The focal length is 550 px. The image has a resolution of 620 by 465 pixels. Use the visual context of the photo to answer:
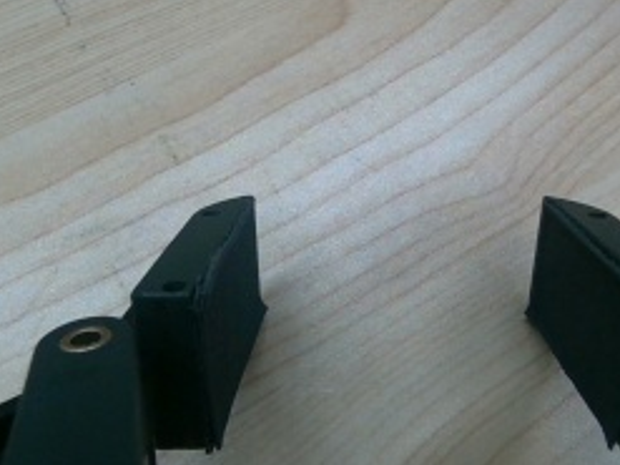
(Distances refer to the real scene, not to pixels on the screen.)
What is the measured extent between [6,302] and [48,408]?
0.068 meters

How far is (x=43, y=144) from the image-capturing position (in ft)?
0.444

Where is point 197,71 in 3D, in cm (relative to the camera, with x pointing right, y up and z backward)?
(-2.9, 4.2, -14.4)

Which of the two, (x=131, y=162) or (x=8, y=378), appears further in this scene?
(x=131, y=162)

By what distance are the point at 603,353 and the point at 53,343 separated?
0.072 metres

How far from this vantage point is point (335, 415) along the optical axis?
0.101 meters

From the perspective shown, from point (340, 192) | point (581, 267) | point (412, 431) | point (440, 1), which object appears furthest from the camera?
point (440, 1)

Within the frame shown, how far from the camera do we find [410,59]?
14.2 cm

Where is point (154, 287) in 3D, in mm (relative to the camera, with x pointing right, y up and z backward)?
(-20, -7, -71)

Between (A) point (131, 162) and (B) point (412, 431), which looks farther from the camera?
(A) point (131, 162)

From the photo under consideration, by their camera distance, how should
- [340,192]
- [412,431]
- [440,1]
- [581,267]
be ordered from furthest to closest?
[440,1] > [340,192] > [412,431] > [581,267]

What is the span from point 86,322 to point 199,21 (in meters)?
0.107

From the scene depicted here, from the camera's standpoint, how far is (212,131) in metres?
0.134

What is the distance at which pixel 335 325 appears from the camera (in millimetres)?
109

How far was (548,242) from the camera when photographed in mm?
88

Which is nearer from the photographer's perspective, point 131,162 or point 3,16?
point 131,162

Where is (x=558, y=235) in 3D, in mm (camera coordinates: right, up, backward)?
(40, 0, -84)

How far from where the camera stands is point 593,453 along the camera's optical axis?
0.094 m

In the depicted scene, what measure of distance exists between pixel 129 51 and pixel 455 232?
0.321 feet

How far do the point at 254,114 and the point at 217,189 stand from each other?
0.075ft

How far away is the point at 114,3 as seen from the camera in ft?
0.517

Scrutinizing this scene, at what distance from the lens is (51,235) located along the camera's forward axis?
12.3 centimetres

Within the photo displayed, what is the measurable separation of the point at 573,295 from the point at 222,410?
5.5 cm
